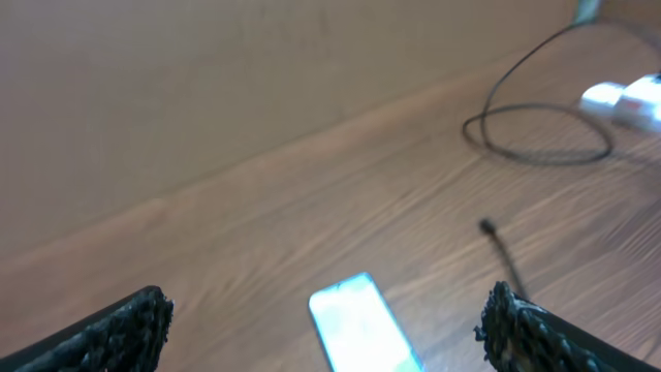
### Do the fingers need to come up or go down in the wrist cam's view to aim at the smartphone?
down

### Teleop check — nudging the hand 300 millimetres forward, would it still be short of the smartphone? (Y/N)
N.

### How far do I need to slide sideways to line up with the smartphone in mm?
33 to the right

